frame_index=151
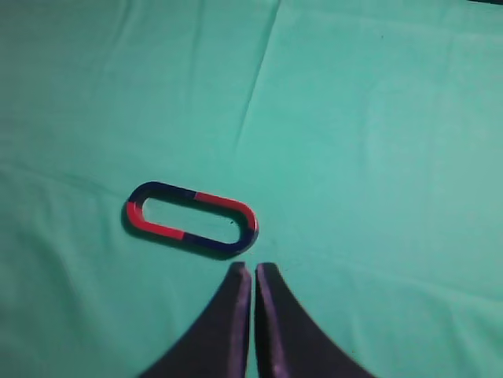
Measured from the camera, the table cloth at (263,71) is 51.9 cm away.
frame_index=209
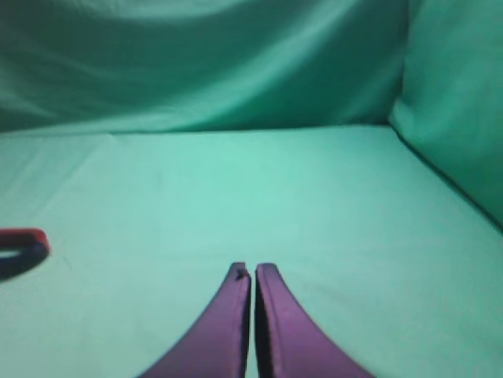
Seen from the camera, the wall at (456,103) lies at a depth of 48.9 cm.
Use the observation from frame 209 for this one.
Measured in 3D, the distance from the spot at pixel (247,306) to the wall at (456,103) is 49.0 cm.
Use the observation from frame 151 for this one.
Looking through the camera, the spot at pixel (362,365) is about 39.9 cm away.
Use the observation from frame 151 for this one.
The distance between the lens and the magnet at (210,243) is 44.5 cm.
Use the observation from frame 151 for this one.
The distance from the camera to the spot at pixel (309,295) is 42.8 cm.
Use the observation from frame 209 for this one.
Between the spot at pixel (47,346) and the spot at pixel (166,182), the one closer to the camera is the spot at pixel (47,346).
